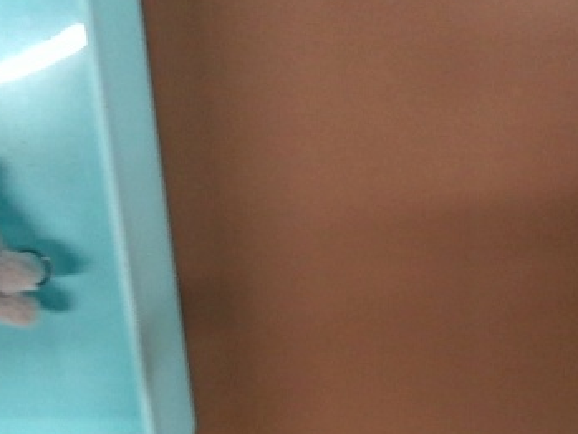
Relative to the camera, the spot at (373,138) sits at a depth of 357 millimeters.
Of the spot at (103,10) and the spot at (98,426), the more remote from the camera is the spot at (98,426).
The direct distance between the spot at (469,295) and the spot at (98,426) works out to 255 millimeters.
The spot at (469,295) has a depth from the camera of 378 millimeters.
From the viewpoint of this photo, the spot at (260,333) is 394 millimeters away.
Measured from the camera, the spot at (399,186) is 363 millimeters away.
